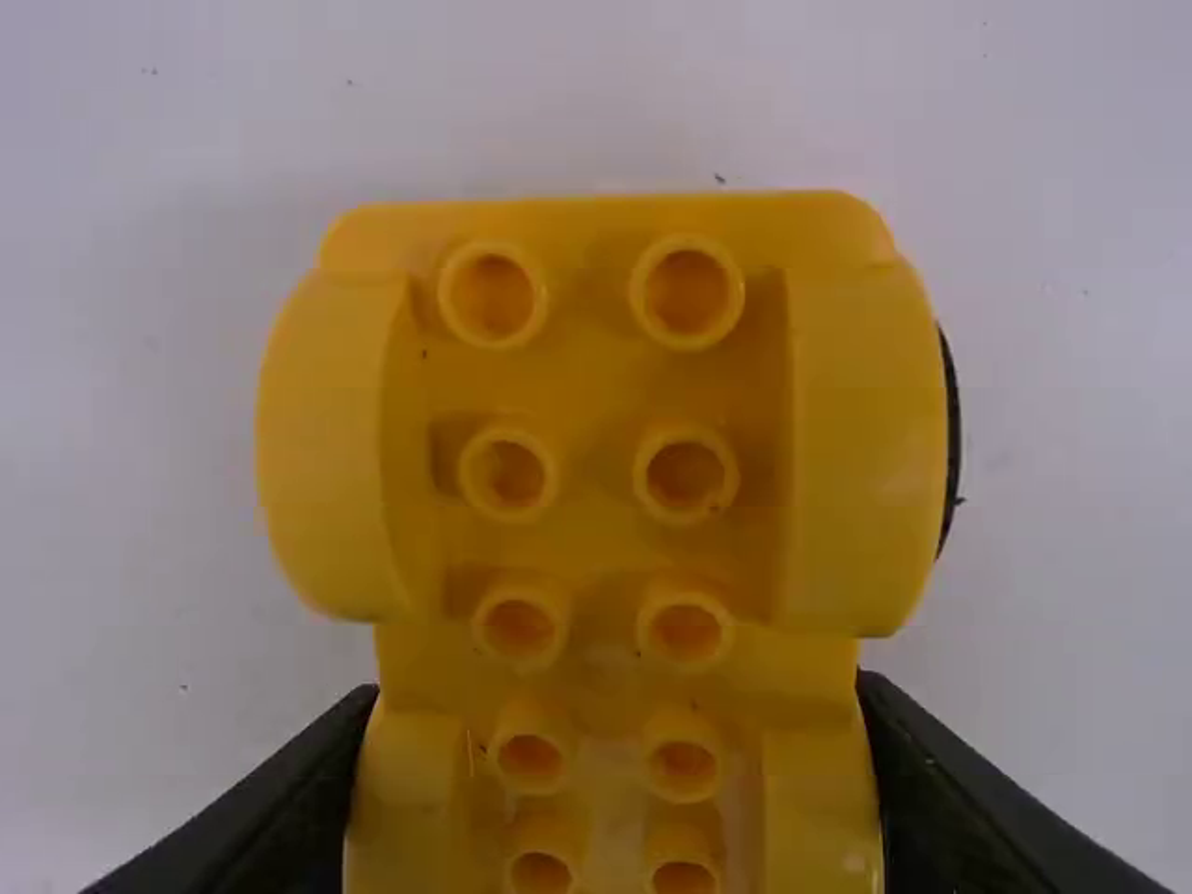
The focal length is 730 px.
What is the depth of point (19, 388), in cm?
11.1
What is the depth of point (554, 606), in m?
0.07
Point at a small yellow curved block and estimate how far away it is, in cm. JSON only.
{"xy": [609, 451], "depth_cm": 6.5}
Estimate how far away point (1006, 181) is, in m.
0.10
